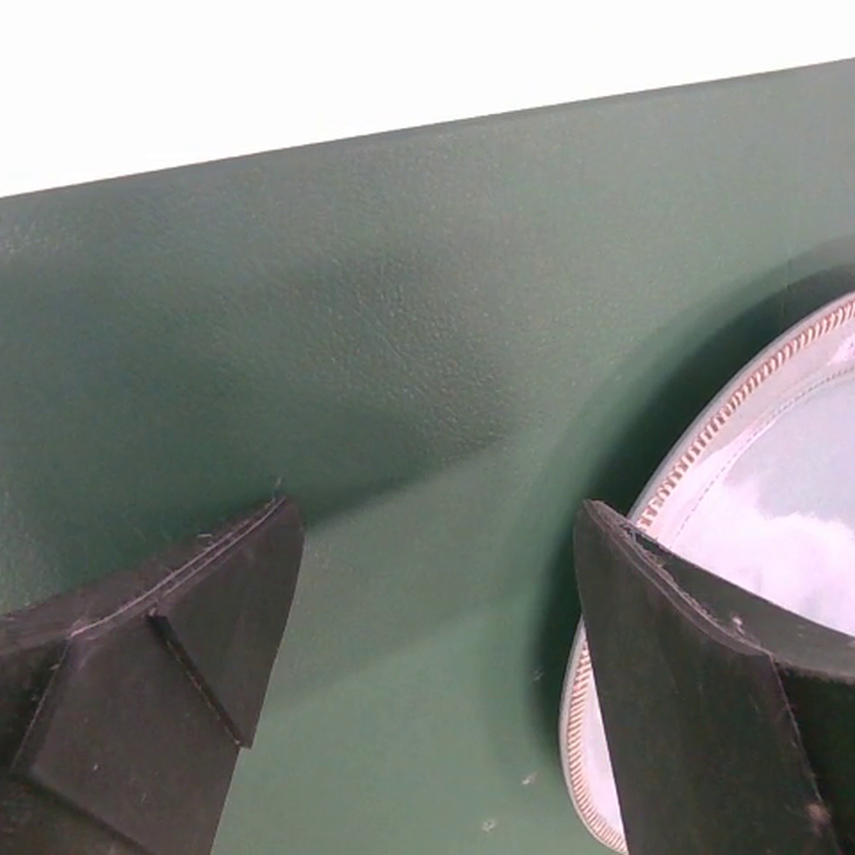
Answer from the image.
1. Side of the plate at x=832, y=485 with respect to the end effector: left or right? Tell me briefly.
I'm going with right.
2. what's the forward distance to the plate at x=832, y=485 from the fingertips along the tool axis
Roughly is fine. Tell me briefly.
Around 5 centimeters forward.
